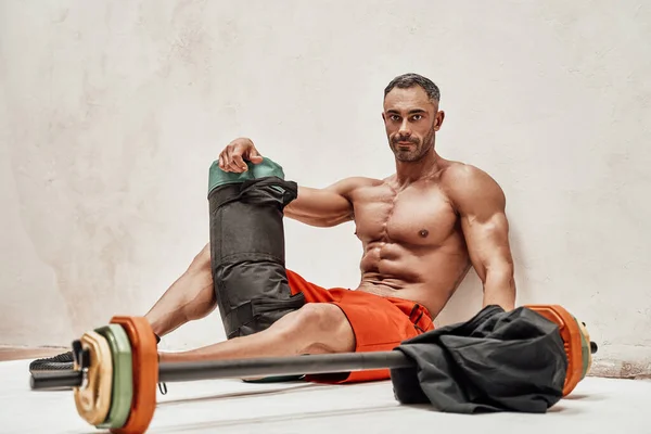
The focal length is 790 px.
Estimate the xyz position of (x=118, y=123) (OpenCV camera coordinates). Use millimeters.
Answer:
(-1233, -560, 4695)

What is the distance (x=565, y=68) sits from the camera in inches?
119

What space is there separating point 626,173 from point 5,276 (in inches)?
160

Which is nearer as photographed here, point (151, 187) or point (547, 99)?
point (547, 99)

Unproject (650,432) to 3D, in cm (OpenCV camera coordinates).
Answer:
(71, 47, 173)

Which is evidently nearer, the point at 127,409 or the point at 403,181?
the point at 127,409

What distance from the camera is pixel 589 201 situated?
293 cm

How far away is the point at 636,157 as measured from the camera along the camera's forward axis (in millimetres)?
2832

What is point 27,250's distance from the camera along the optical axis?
5176 mm

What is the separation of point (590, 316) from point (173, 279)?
7.75 ft

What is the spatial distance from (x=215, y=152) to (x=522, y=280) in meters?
1.90

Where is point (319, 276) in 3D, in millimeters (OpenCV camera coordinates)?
(-29, 287, 3814)

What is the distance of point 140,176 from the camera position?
15.0 feet

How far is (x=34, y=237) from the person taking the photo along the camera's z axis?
5.15 m

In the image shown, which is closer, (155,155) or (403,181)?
(403,181)

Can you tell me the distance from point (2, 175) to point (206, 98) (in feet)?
6.06

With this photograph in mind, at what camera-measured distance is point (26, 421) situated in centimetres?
201

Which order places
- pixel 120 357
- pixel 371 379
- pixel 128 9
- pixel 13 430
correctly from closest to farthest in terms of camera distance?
1. pixel 120 357
2. pixel 13 430
3. pixel 371 379
4. pixel 128 9

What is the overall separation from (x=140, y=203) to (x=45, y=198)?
0.89 meters

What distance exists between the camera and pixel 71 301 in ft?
16.2

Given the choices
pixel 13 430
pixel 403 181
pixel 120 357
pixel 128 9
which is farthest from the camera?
pixel 128 9

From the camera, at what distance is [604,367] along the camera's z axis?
2.89m

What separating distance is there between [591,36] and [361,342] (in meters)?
1.45
